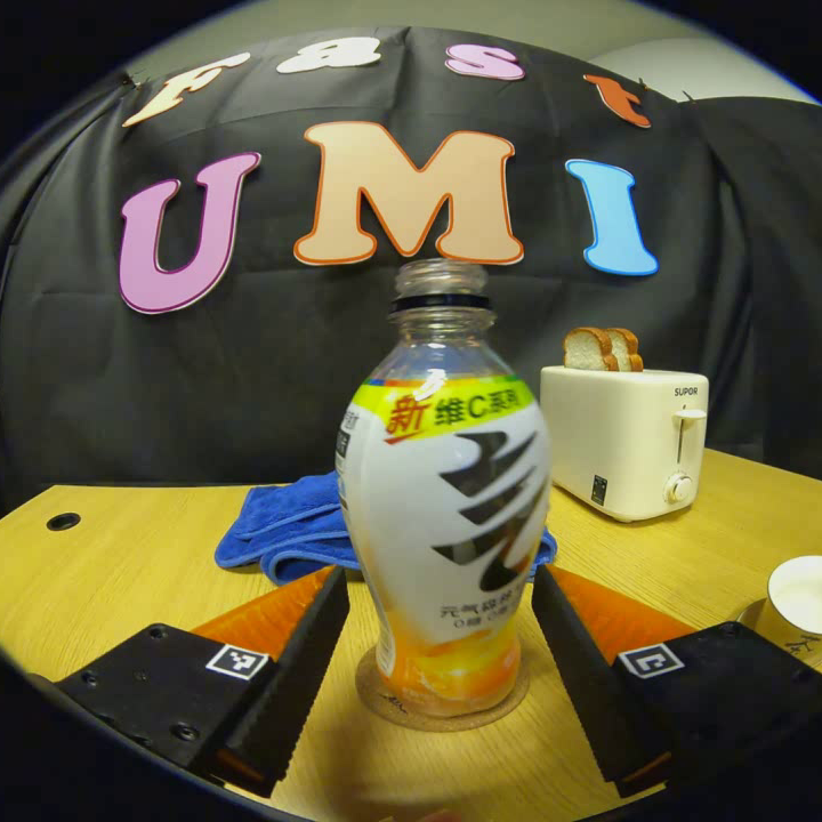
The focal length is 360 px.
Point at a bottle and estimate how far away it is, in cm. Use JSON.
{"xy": [445, 437], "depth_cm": 7.9}
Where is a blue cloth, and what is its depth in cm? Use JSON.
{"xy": [288, 532], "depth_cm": 26.0}
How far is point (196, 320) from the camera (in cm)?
43.7
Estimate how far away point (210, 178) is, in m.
0.38
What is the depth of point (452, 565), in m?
0.08
